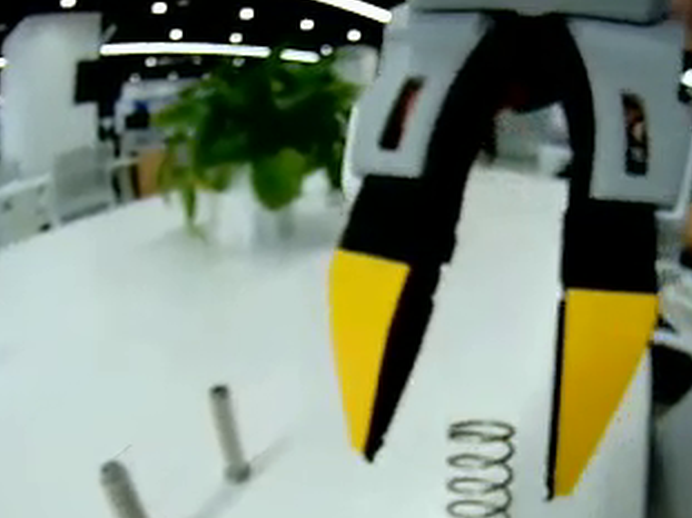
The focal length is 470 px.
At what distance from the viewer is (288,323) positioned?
44.0 centimetres

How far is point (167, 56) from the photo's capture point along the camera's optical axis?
5105 millimetres

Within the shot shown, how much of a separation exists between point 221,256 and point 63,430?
385 millimetres

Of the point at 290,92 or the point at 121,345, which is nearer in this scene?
the point at 121,345

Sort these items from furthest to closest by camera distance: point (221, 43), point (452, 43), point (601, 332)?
point (221, 43)
point (452, 43)
point (601, 332)

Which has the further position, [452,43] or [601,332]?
[452,43]

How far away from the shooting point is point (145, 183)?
12.122ft

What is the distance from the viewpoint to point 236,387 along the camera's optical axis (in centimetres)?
33.8

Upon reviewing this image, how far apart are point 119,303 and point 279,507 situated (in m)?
0.38

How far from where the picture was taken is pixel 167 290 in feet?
1.77

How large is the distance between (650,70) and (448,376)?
0.28 metres

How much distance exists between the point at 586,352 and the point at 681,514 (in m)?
0.19

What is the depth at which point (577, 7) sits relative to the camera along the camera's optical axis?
106mm

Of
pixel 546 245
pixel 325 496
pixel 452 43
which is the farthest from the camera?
pixel 546 245

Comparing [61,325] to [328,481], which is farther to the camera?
[61,325]

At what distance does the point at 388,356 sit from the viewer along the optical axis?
10.5cm

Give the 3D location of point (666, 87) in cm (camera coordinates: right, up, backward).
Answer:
(7.6, 4.9, -9.5)

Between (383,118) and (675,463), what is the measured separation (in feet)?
0.84

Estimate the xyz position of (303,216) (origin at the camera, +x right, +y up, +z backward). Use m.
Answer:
(-0.079, 0.079, -0.873)

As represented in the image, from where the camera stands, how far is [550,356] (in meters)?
0.36

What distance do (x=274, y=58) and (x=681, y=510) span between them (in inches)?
25.80

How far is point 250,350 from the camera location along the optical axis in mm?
392

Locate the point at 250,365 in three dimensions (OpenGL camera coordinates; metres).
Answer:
(-0.079, -0.082, -0.368)
